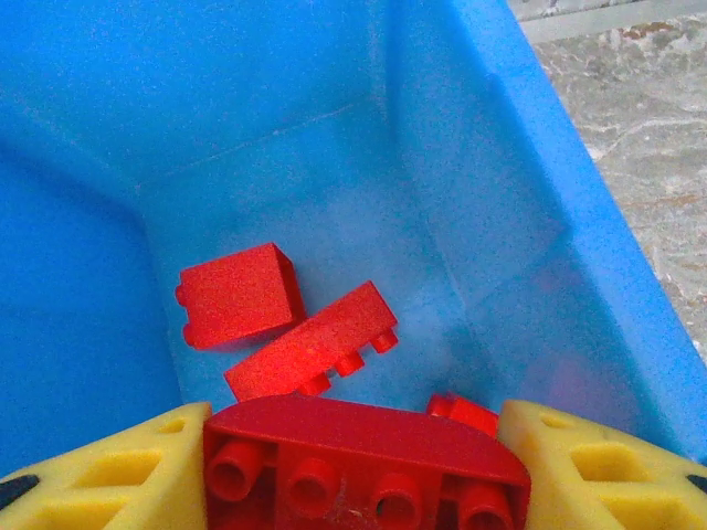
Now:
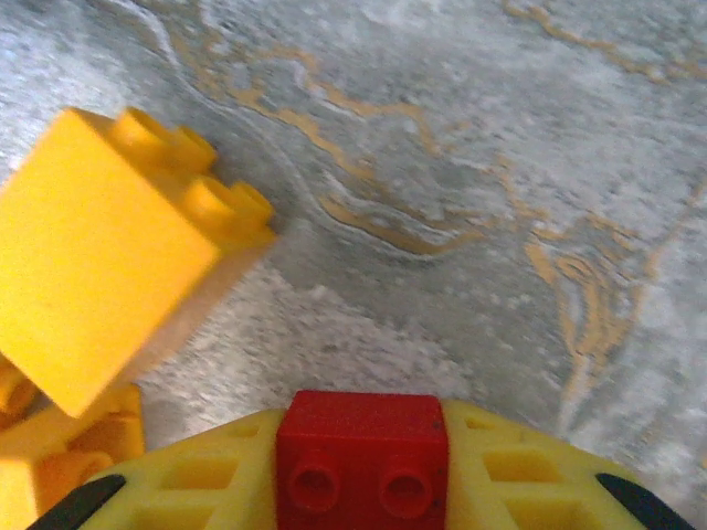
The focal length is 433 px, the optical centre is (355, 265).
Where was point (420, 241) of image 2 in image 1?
out of view
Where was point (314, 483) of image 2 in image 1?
moved
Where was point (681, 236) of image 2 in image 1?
out of view
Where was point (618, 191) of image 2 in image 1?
out of view
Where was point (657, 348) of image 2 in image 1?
out of view
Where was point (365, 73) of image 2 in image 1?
out of view
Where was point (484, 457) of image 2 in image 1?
on the gripper
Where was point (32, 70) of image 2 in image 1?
out of view
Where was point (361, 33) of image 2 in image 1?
out of view
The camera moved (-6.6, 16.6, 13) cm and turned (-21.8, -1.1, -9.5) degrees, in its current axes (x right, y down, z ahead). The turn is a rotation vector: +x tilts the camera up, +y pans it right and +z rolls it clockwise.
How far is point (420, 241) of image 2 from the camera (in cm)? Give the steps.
Match in image 1: out of view, so can't triangulate
Estimated depth ≈ 9.1 cm
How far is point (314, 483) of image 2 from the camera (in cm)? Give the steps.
Match in image 1: it moved, so can't triangulate
Estimated depth ≈ 7.7 cm
